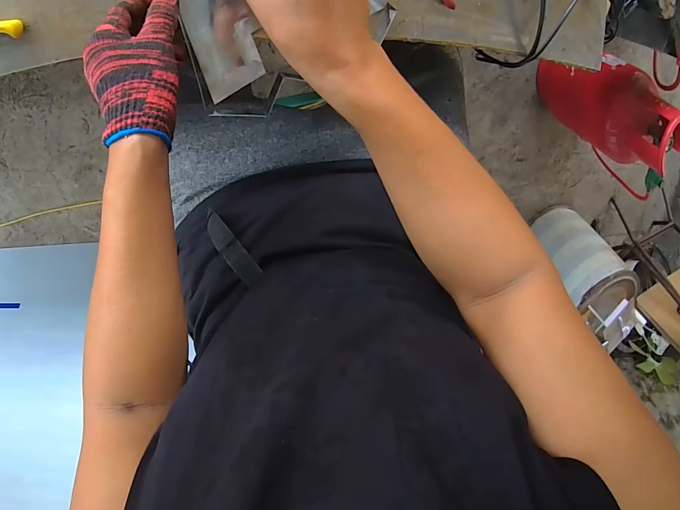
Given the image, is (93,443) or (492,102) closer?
(93,443)

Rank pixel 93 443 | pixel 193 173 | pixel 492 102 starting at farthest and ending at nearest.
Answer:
pixel 492 102, pixel 193 173, pixel 93 443

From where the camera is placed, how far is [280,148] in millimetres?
476

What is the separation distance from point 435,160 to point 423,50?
1.053ft

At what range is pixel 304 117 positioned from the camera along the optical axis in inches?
19.22

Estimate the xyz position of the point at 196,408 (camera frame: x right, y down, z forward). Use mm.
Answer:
(-93, 106, 261)

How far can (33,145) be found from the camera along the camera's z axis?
0.99m

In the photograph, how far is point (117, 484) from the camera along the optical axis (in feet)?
0.71

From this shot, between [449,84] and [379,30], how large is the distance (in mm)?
187

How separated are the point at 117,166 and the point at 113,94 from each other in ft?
0.18

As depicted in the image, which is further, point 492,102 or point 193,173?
point 492,102

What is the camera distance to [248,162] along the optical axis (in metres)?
0.47

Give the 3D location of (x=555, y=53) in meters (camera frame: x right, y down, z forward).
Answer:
(0.280, -0.232, 0.420)

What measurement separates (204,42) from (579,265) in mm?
1469

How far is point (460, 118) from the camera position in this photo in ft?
1.75

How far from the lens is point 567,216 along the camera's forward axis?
1.64 meters

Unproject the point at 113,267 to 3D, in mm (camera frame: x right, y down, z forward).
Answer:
(-170, 10, 283)

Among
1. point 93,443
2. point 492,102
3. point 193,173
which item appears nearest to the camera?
point 93,443

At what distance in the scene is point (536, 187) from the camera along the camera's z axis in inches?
60.53

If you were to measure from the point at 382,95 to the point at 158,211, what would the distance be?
0.18m

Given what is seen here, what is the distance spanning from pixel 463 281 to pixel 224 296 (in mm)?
242

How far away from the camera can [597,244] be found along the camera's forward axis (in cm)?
149.9
